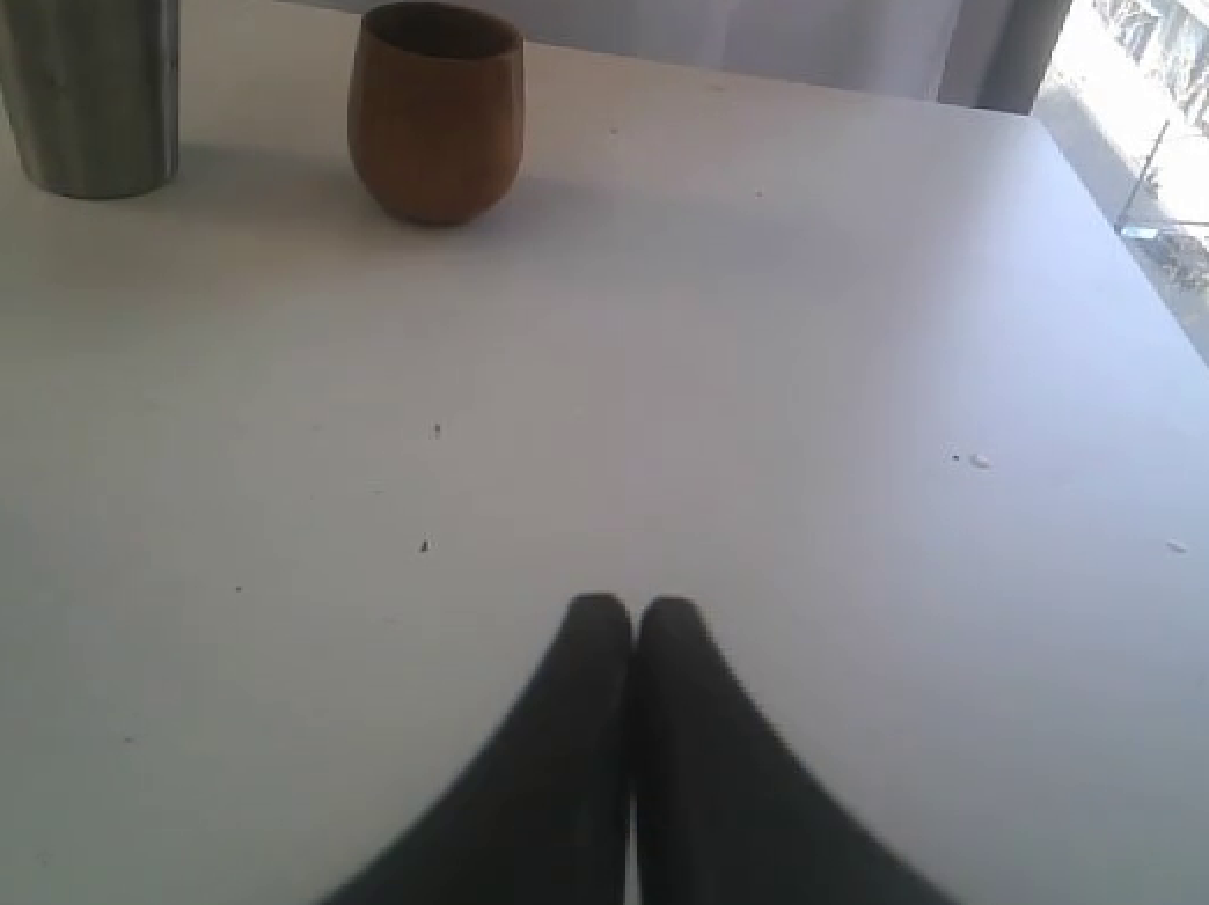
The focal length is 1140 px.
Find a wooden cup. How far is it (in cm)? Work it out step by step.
Position in the image: (434, 112)
Opposite edges: (436, 3), (436, 225)
Size in the image = 225 - 3 = 222 px
Physical size ≈ 9.7 cm
Distance = focal length × physical size / size in the image = 1140 × 9.7 / 222 = 49.8 cm
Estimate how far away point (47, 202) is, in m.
0.469
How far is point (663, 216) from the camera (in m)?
0.542
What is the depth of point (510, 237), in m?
0.504
